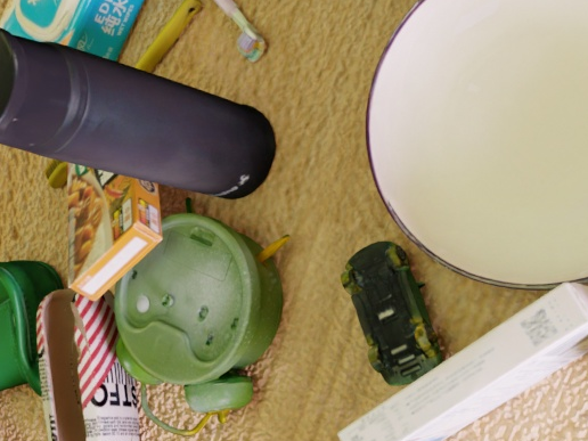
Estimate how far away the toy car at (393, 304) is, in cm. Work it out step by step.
Edges: (367, 245), (415, 380)
Real span ≈ 8.9 cm
Span in the image = √((415 - 367)² + (380 - 245)²) = 143 px
Focal length ≈ 1050 px
Distance = focal length · real span / span in the image = 1050 · 8.9 / 143 = 65.3 cm
